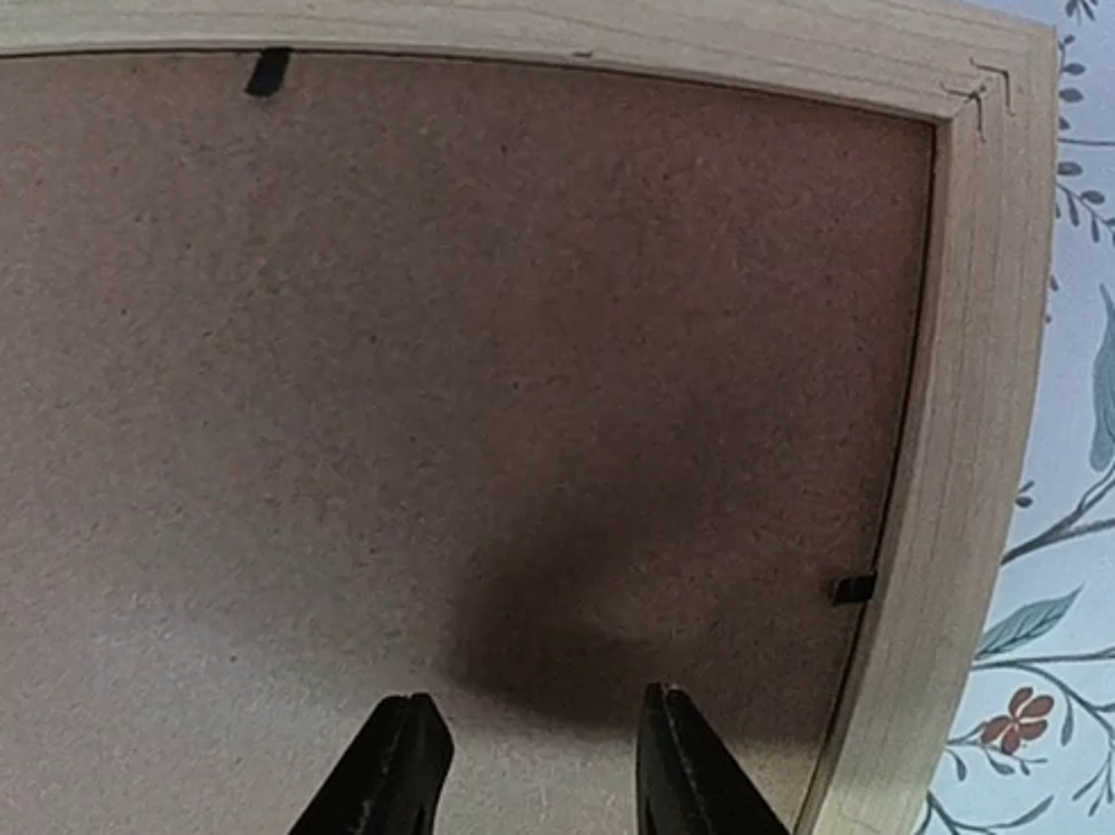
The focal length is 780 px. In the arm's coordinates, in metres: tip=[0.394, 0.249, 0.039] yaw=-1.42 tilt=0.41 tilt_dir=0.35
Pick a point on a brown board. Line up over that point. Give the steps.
Brown board: pixel (232, 416)
Where the gripper would land: (538, 688)
Error right in the picture: about -0.042 m
Error up in the picture: about 0.041 m
Picture right, in the arm's axes = (cos(yaw), sin(yaw)) = (cos(-1.42), sin(-1.42)) = (0.150, -0.989)
Picture up, in the arm's axes = (-sin(yaw), cos(yaw)) = (0.989, 0.150)
Move = error right * picture right + error up * picture up = -0.042 * (0.150, -0.989) + 0.041 * (0.989, 0.150) = (0.034, 0.048) m
Goal = tip + move = (0.394, 0.249) + (0.034, 0.048) = (0.428, 0.297) m
Length of the move = sqrt(0.034^2 + 0.048^2) = 0.059 m
Lined up already (within 0.02 m)? 0.059 >= 0.02, so no
